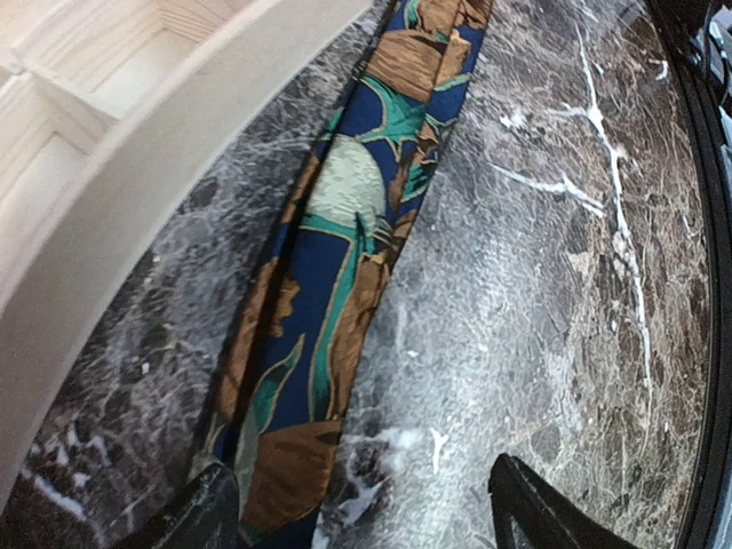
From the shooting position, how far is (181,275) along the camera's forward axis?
0.13 metres

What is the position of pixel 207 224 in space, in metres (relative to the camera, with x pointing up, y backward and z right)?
(0.019, -0.140, -0.056)

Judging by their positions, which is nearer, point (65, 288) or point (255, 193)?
point (65, 288)

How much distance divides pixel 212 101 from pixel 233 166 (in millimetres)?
35

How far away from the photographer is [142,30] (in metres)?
0.14

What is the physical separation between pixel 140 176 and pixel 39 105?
0.08m

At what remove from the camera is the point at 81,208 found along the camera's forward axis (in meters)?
0.09

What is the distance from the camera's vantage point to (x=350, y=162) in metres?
0.15

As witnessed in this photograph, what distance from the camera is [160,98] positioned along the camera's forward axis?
91 mm

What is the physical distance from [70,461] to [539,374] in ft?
0.62

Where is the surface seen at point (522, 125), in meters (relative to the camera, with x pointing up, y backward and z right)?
(0.078, -0.181, 0.086)

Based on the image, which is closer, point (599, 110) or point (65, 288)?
point (65, 288)

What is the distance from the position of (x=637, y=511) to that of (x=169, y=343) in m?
0.23

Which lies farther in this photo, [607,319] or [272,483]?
[607,319]

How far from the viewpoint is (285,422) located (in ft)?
0.41

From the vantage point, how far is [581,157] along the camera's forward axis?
184 millimetres

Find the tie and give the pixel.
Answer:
[332,286]

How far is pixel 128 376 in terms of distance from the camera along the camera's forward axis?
121 mm
